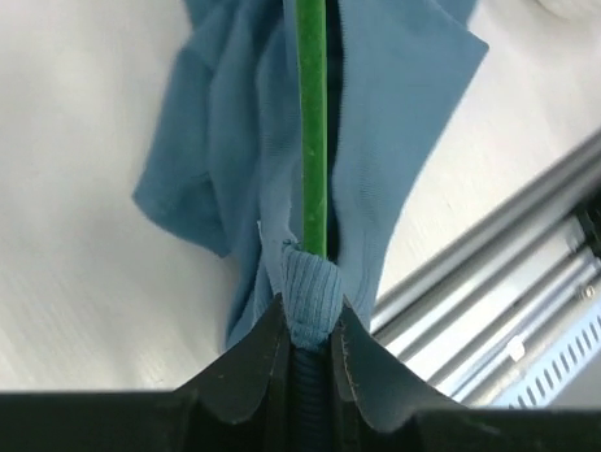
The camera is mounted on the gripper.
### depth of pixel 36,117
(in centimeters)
25.7cm.

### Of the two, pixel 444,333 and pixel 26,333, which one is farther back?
Pixel 444,333.

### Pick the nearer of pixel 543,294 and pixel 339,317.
Pixel 339,317.

